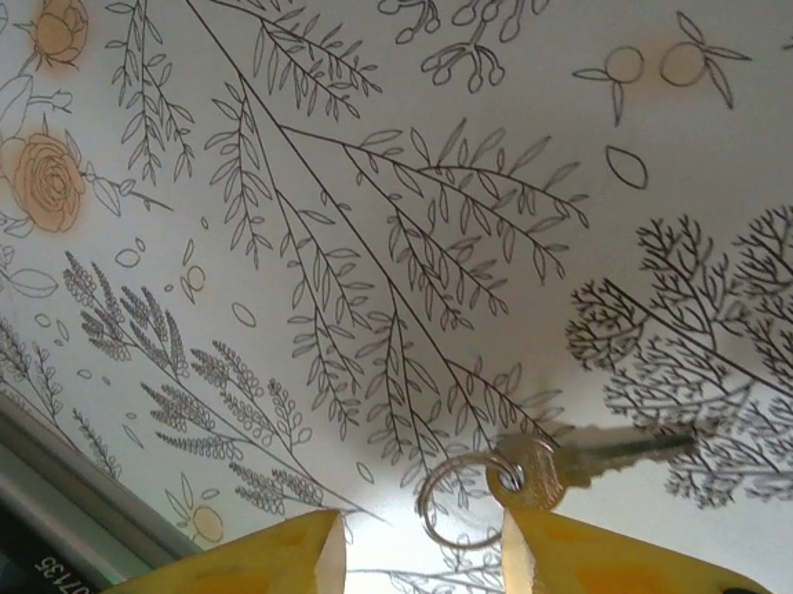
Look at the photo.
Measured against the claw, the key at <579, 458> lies right.
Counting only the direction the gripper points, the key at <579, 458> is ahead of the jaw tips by 0.6 in.
